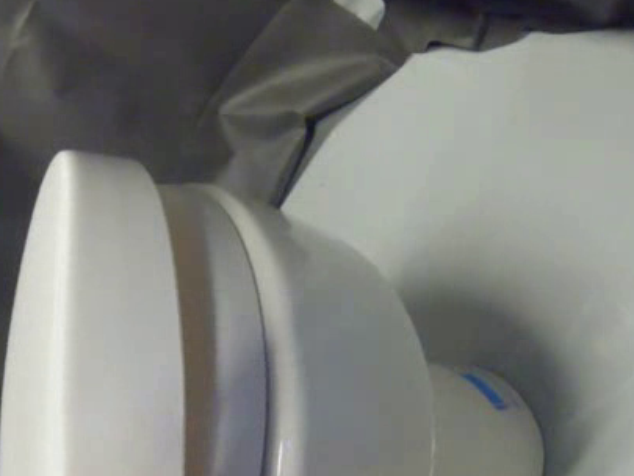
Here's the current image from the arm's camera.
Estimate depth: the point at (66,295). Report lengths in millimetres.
131 millimetres
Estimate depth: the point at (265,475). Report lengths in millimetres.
137 millimetres
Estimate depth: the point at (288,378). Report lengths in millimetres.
152 millimetres
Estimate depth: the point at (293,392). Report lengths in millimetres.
150 millimetres
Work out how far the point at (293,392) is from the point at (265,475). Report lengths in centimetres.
3.1 centimetres
